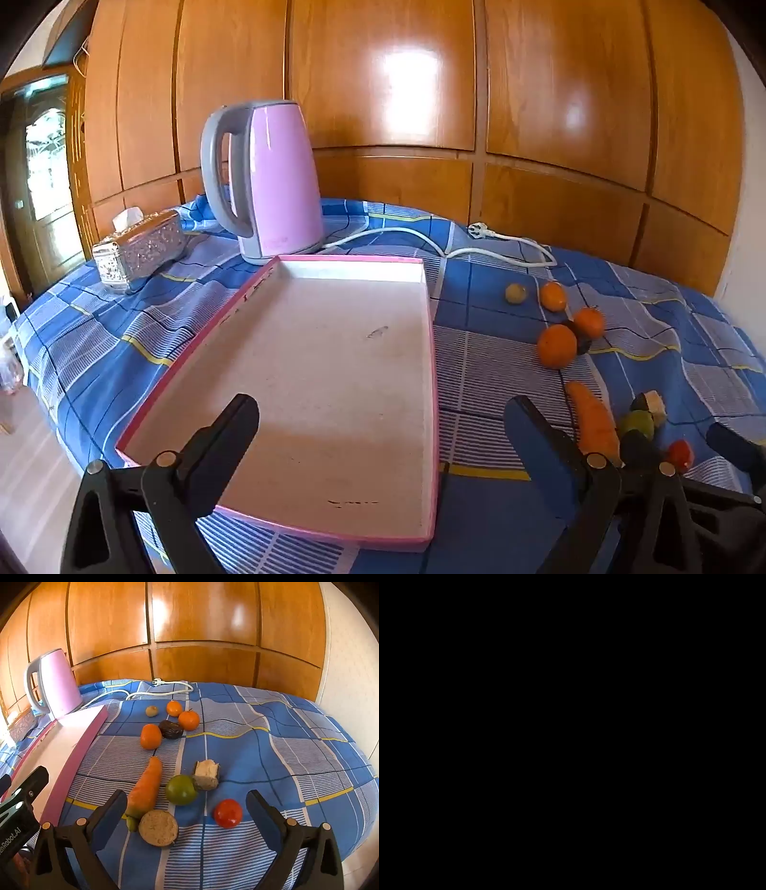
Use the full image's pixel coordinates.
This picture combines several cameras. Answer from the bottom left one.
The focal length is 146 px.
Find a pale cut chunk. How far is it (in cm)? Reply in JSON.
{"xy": [206, 774], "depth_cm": 15.4}
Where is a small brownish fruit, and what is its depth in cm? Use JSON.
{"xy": [151, 711], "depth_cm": 30.6}
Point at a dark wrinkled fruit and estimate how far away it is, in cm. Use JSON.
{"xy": [171, 729], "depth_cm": 23.4}
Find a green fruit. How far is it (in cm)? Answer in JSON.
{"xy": [181, 790], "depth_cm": 14.0}
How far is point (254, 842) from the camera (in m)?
0.110
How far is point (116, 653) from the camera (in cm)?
41.9
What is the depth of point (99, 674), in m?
0.465
